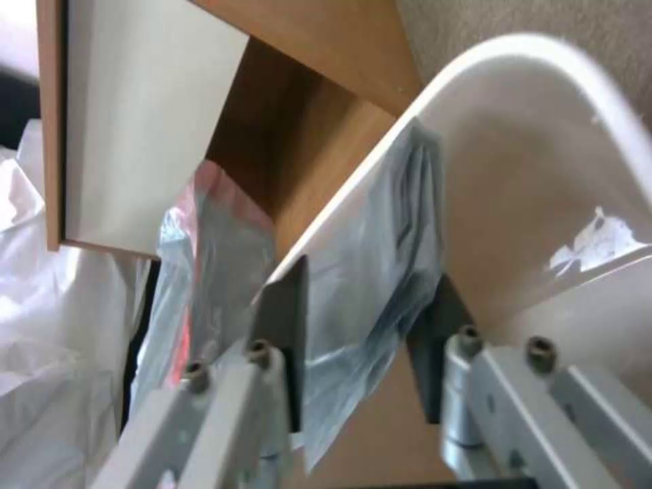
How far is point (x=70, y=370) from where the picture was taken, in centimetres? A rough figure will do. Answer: 43 cm
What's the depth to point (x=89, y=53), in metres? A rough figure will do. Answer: 0.30 m
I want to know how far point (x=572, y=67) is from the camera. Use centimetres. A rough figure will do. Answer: 9 cm
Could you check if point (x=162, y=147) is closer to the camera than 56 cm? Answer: yes
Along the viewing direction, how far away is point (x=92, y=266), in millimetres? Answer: 560 mm
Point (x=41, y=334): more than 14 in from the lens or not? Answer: yes
